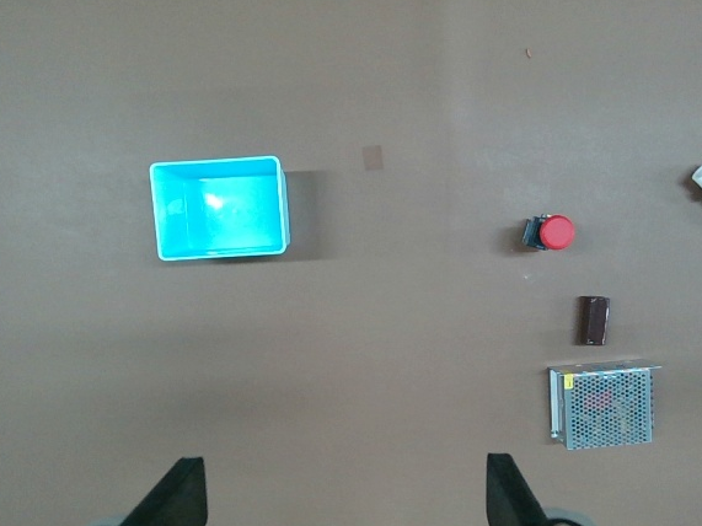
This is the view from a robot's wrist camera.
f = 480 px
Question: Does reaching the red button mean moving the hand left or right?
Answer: Right.

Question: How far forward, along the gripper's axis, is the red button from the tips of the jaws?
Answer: 37.4 cm.

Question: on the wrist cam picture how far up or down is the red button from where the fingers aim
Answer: 9.1 cm up.

